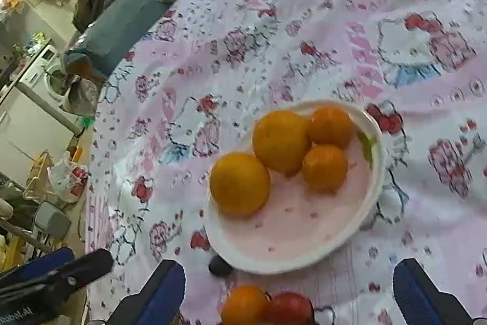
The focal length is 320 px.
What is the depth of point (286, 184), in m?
0.331
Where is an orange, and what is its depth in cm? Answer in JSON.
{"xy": [240, 180], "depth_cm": 29.8}
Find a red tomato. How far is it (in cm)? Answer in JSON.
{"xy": [288, 309], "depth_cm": 23.2}
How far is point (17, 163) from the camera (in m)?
1.743
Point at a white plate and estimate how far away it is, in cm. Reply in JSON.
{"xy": [217, 226], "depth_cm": 31.7}
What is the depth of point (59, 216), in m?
1.591
